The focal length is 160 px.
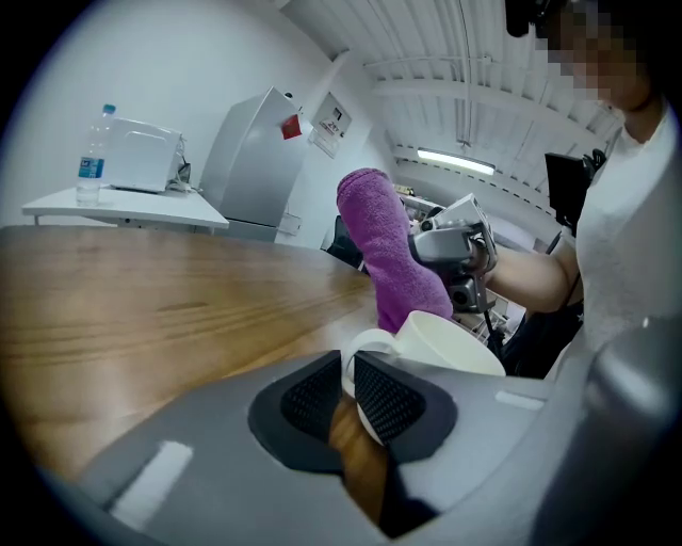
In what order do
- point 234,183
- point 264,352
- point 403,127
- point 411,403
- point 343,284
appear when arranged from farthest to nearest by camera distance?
point 403,127, point 234,183, point 343,284, point 264,352, point 411,403

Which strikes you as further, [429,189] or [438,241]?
[429,189]

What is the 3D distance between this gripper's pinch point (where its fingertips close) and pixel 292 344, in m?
0.085

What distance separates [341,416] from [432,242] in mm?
159

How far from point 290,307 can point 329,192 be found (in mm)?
2080

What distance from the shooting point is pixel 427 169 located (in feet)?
9.964

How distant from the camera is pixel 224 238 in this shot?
14.08 inches

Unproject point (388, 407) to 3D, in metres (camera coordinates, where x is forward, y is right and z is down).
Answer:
(0.067, 0.023, 0.071)

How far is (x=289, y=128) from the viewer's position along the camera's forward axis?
83.6 cm

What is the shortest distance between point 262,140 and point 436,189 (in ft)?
11.859

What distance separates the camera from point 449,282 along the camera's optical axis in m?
0.181

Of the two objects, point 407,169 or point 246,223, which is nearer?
point 246,223

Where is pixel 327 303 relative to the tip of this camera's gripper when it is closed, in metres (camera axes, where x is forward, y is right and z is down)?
(0.174, -0.038, 0.004)

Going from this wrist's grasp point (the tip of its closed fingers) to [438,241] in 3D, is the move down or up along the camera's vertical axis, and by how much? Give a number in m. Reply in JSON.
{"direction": "up", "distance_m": 0.078}

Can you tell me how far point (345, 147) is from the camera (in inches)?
69.59

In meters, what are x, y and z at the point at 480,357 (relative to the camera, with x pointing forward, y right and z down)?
(0.110, 0.124, 0.079)

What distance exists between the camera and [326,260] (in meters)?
0.590

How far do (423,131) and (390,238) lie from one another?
11.148 feet

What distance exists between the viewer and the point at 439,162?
8.998ft

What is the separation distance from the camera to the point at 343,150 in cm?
177.2

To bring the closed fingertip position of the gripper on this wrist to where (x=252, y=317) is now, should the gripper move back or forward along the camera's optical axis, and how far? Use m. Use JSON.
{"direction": "forward", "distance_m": 0.059}

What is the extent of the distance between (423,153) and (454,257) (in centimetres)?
297.8

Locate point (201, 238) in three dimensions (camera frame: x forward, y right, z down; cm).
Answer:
(29.7, -33.2, -7.8)

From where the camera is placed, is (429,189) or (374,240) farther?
(429,189)

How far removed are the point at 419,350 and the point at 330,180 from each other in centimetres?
217.5

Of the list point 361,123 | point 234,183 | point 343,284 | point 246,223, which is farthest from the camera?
point 361,123

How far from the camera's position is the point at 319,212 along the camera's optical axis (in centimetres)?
201.1
